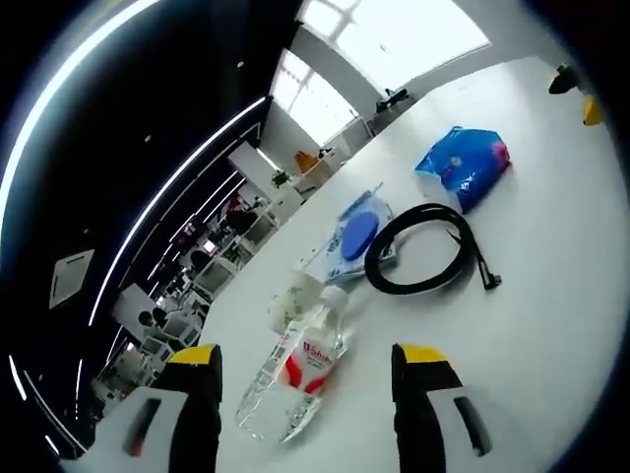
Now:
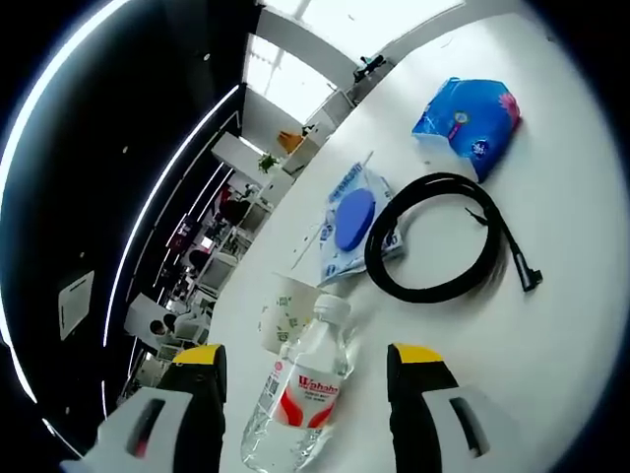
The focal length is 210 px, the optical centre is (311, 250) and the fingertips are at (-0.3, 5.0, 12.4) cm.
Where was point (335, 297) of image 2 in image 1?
[338, 289]
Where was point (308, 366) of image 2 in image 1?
[312, 336]
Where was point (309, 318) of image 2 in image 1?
[315, 304]
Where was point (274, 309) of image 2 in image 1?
[284, 296]
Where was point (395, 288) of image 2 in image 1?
[386, 282]
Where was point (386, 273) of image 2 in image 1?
[380, 275]
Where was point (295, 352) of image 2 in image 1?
[302, 325]
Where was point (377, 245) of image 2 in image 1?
[375, 255]
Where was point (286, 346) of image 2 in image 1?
[294, 322]
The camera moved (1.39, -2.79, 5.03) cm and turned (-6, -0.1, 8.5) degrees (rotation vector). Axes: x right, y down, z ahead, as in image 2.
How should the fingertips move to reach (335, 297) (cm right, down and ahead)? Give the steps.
In image 1: (338, 289)
Lens distortion: small
With the camera's turn undone = (338, 289) rotated by (6, 0.1, -8.5) degrees = (342, 262)
Parallax in y = 262 - 297 = -35 px
Pixels from centre = 262 - 250 = 12 px
Depth = (focal length × move down - pixels from centre × move ahead) / parallax = (210 × (-2.79) - 12 × 5.03) / (-35) = (-585.9 - 60.36) / (-35) = -646.26 / (-35) = 18.5 cm
Right of the camera = (x - centre x) × depth / focal length = (335 - 311) × 18.5 / 210 = 2.1 cm
Down from the camera = (y - centre y) × depth / focal length = (297 - 250) × 18.5 / 210 = 4.1 cm
Offset = (right, down, depth) - fingertips = (2.1, 4.1, 18.5) - (-0.3, 5.0, 12.4) = (2.4, -0.9, 6.1) cm
Between the fingers? no
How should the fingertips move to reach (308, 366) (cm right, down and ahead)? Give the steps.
In image 1: (312, 336)
Lens distortion: too large to triangulate
Depth by eye ≈ 14.0 cm
Right of the camera ≈ -0.2 cm
Down from the camera ≈ 8.7 cm
Offset = (right, down, depth) - fingertips = (-0.2, 8.7, 14.0) - (-0.3, 5.0, 12.4) = (0.1, 3.7, 1.6) cm
Between the fingers? no
